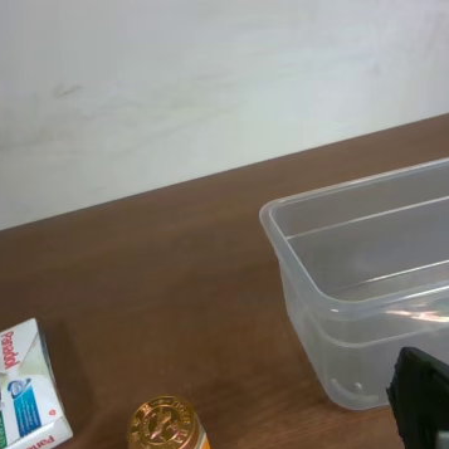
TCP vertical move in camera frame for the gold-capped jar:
down
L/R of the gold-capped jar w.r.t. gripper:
left
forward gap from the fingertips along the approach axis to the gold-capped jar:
7.8 centimeters
